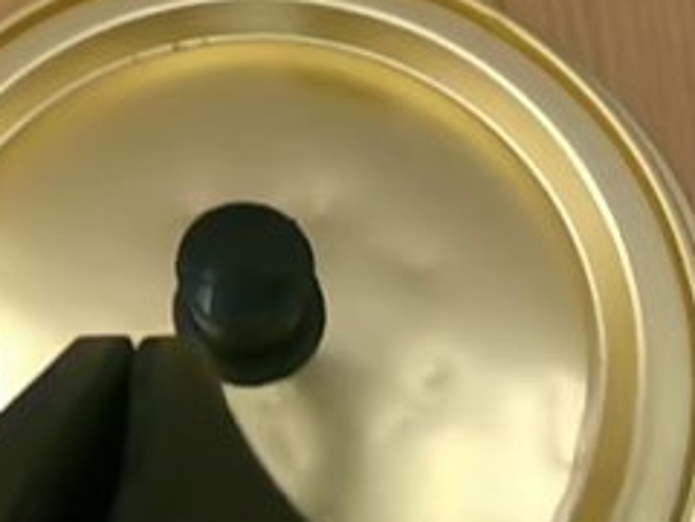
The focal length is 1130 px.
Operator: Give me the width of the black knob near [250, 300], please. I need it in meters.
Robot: about 0.024 m
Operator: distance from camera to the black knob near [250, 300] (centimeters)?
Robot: about 18.6 cm
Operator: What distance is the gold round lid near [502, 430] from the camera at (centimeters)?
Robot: about 20.0 cm
